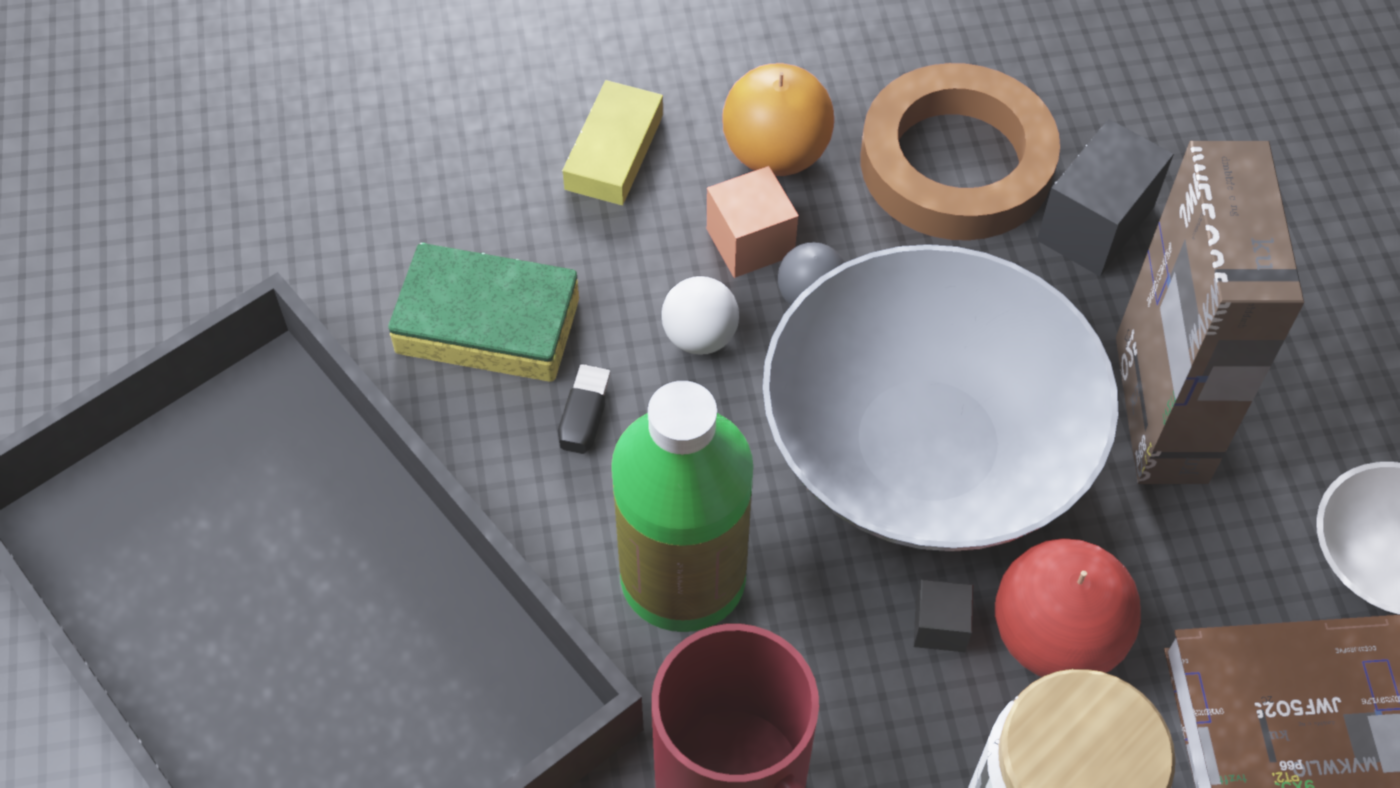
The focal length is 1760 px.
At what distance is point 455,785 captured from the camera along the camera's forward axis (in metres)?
0.86

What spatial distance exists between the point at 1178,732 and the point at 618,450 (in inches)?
12.40

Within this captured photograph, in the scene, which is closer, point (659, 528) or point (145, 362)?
point (659, 528)

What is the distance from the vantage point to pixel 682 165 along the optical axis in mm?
1061

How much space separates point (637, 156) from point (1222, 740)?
46.5 centimetres

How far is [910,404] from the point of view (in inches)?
38.17

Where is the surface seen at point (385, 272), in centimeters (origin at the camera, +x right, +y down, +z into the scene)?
(-18.2, -7.0, 101.8)

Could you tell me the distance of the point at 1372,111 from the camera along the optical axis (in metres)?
1.09

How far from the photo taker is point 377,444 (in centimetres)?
95.6

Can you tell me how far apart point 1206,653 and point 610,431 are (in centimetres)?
33.1

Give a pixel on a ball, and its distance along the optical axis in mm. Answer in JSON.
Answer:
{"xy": [700, 315], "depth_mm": 957}

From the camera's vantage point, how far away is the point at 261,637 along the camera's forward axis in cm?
89.6

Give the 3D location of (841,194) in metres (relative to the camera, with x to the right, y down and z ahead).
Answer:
(0.084, -0.119, 1.050)

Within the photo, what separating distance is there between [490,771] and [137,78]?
50.9 cm

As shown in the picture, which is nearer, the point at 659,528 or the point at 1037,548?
the point at 659,528

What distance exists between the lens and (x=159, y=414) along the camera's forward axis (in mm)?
965

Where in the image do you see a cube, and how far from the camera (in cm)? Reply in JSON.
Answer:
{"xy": [751, 221], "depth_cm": 99.1}

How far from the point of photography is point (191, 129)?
1.07m

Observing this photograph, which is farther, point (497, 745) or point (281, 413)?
point (281, 413)
